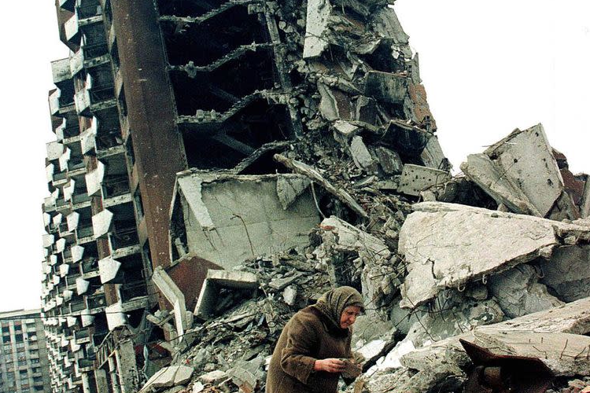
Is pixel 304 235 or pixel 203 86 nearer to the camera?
pixel 304 235

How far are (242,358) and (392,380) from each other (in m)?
4.80

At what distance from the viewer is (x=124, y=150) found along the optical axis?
2265cm

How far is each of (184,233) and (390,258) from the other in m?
7.23

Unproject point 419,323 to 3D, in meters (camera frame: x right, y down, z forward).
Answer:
(1.63, 1.66, 7.84)

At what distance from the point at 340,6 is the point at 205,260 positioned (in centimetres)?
891

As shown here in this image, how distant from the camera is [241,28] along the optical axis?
2175cm

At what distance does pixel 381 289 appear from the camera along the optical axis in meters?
8.65

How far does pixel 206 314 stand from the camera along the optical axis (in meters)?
12.8

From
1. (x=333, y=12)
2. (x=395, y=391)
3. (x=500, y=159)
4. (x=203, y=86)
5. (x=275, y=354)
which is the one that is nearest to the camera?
(x=275, y=354)

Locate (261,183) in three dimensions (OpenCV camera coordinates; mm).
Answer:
(-836, -325, 15034)

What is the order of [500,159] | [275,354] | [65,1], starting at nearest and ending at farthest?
[275,354], [500,159], [65,1]

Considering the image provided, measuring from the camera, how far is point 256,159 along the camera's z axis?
744 inches

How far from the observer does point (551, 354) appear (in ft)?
15.9

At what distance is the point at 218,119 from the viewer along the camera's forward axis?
19.1 m

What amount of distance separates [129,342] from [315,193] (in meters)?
9.21

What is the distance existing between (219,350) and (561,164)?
274 inches

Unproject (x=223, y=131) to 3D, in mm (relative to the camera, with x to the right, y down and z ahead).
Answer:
(-2407, -2170, 20101)

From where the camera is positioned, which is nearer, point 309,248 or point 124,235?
point 309,248

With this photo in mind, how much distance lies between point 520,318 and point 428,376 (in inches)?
78.7

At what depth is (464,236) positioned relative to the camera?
7.90 metres

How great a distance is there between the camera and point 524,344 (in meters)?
5.10

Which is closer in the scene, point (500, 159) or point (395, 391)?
point (395, 391)
